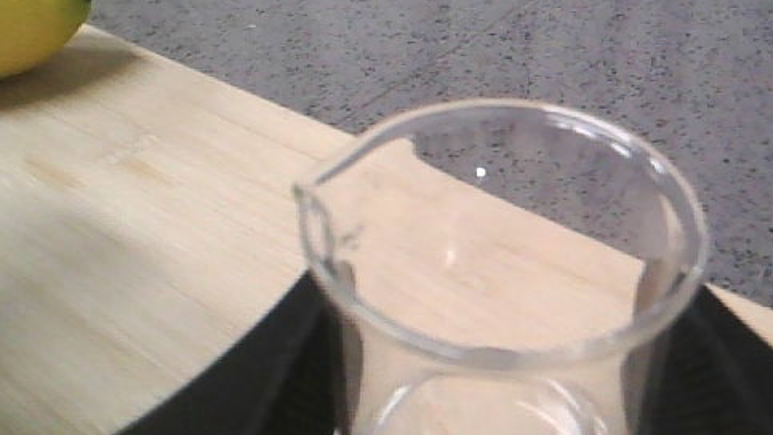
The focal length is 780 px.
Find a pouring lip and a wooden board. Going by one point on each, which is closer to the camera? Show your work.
Pouring lip: pixel (668, 306), depth ≈ 10.1 cm
Wooden board: pixel (141, 215), depth ≈ 22.6 cm
Compare the depths: 10.1 < 22.6
Answer: pouring lip
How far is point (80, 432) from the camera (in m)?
0.163
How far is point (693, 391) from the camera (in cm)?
9.2
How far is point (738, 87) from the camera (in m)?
0.331
